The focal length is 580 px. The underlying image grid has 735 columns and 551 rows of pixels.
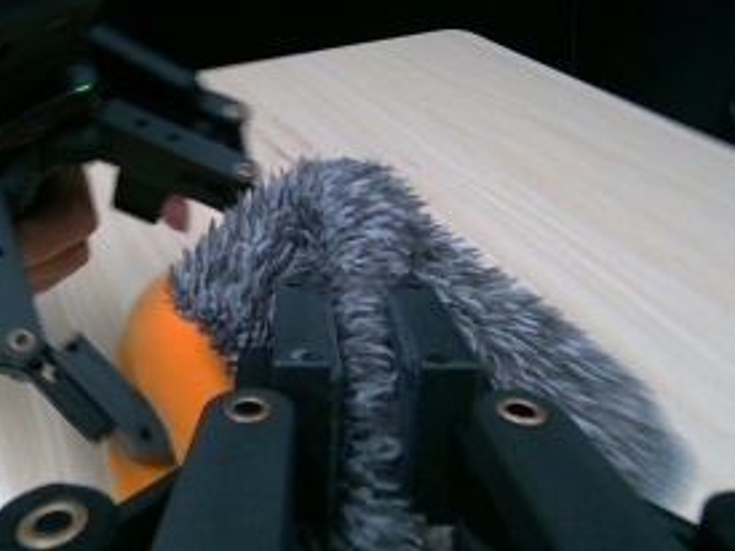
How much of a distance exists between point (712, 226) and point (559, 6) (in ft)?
3.68

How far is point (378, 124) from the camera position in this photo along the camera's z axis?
48.4cm

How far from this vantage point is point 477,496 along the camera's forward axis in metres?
0.07

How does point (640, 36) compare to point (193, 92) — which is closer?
point (193, 92)

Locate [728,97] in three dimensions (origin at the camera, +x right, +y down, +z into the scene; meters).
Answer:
(0.815, -0.407, 1.437)

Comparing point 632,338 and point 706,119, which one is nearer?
point 632,338

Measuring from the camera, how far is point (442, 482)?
0.256 ft

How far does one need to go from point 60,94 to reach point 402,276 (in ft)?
0.36

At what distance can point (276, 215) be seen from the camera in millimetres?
118

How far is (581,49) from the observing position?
1.50 metres

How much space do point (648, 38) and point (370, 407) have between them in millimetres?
1597

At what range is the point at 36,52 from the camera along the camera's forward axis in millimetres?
129

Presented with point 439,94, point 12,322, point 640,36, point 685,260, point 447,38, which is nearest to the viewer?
point 12,322

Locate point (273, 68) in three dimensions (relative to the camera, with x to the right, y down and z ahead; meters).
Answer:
(-0.091, -0.201, 0.556)

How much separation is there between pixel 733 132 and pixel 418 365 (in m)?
1.74

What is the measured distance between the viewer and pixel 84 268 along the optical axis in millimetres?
311

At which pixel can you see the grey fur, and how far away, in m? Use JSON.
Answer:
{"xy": [394, 234], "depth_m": 0.111}

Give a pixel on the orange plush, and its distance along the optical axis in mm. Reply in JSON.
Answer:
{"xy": [169, 354], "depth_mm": 111}

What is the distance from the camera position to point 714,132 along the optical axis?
1.49m
